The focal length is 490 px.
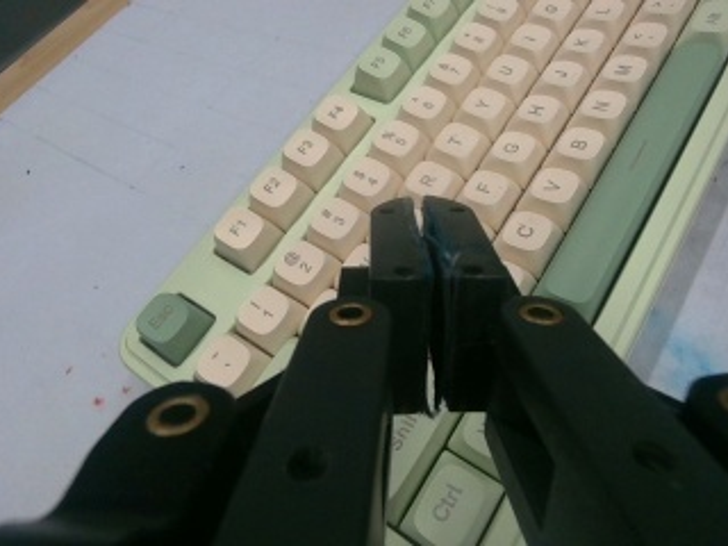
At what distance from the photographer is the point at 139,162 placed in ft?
0.874

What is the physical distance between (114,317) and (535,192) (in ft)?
0.585

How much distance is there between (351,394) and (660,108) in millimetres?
155

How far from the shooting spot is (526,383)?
6.7 centimetres

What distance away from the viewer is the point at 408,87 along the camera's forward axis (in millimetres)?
194

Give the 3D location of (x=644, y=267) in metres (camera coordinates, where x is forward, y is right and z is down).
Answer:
(0.140, 0.082, -0.002)

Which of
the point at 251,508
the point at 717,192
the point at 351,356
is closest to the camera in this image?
the point at 251,508

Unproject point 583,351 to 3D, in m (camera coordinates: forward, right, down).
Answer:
(0.067, 0.031, 0.011)

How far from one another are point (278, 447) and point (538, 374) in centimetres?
3.4

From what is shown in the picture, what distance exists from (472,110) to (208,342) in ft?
0.395

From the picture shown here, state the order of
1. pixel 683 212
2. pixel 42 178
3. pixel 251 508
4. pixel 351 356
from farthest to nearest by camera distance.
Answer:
pixel 42 178 → pixel 683 212 → pixel 351 356 → pixel 251 508

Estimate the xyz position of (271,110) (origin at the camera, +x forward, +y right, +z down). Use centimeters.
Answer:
(25.8, -4.7, -8.4)

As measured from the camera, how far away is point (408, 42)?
194 millimetres

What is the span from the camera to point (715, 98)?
0.160 meters

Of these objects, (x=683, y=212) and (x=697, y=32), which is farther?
(x=697, y=32)

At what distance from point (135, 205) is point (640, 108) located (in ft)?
0.743

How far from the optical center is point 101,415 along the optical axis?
0.193 meters

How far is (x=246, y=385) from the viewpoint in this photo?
0.147 metres

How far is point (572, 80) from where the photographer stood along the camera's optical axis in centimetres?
17.1

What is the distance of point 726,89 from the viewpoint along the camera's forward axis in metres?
0.162

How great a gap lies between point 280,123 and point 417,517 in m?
0.196

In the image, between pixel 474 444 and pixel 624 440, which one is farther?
pixel 474 444
